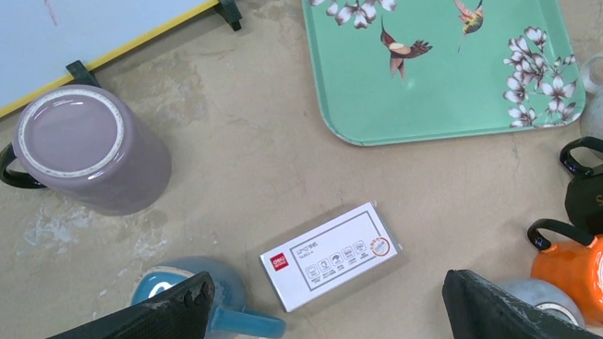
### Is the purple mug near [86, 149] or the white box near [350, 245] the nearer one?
the purple mug

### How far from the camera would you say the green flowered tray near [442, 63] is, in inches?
It's about 18 inches away.

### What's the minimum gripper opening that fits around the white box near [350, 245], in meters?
0.05 meters or so.

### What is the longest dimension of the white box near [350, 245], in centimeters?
Estimated 11 centimeters.

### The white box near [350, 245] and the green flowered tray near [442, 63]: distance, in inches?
Estimated: 10 inches.

